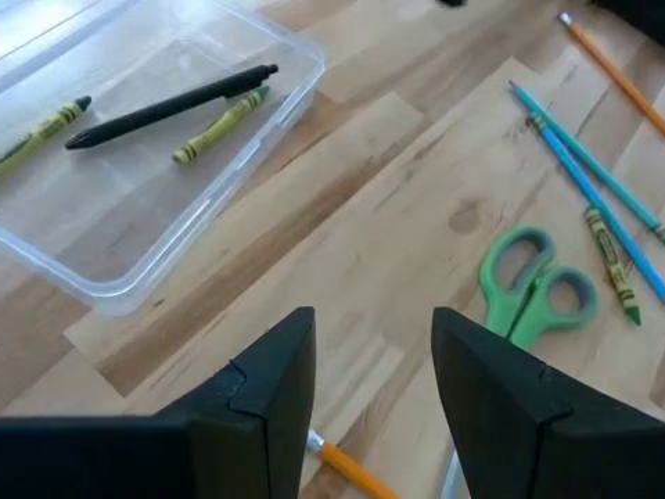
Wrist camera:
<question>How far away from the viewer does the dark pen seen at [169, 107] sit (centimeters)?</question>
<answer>roughly 28 centimeters</answer>
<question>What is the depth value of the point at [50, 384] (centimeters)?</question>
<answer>roughly 20 centimeters</answer>
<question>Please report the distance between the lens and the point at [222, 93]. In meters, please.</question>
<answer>roughly 0.30 meters</answer>
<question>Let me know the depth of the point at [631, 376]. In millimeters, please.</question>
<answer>roughly 275 millimeters</answer>
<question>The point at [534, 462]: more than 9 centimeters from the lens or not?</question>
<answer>no</answer>
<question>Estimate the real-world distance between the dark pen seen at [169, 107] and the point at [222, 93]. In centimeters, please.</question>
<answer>roughly 4 centimeters</answer>
